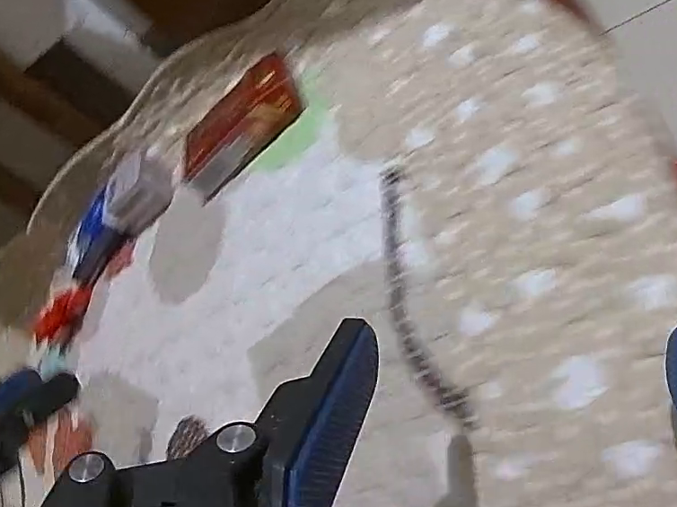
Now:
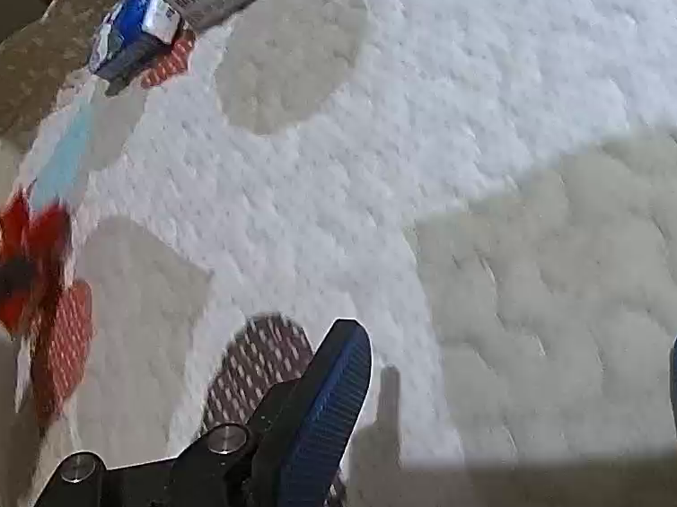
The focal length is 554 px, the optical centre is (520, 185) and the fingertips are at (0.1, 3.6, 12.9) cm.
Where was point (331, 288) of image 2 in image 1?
[215, 395]
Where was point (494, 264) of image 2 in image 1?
[287, 364]
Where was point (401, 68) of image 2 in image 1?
[241, 248]
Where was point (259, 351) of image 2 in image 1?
[185, 439]
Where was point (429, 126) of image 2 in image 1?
[256, 283]
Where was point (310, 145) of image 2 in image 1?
[201, 306]
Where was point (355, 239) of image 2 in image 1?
[225, 362]
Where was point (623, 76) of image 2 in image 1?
[347, 232]
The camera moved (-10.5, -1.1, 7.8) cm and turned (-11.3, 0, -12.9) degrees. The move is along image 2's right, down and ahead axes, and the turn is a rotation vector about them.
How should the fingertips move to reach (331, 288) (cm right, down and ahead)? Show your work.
In image 1: (215, 395)
Lens distortion: too large to triangulate
Estimated depth ≈ 16.2 cm
Right of the camera ≈ -5.8 cm
Down from the camera ≈ 3.2 cm
Offset = (right, down, depth) - fingertips = (-5.8, 3.2, 16.2) - (0.1, 3.6, 12.9) = (-5.9, -0.4, 3.3) cm
Would closing now pinch that exact spot? no
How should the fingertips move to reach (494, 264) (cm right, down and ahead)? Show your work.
In image 1: (287, 364)
Lens distortion: too large to triangulate
Estimated depth ≈ 14.8 cm
Right of the camera = (x - centre x) * depth / focal length = (494 - 520) * 14.8 / 554 = -0.7 cm
Down from the camera = (y - centre y) * depth / focal length = (264 - 185) * 14.8 / 554 = 2.1 cm
Offset = (right, down, depth) - fingertips = (-0.7, 2.1, 14.8) - (0.1, 3.6, 12.9) = (-0.8, -1.5, 1.9) cm
Would closing now pinch that exact spot? no
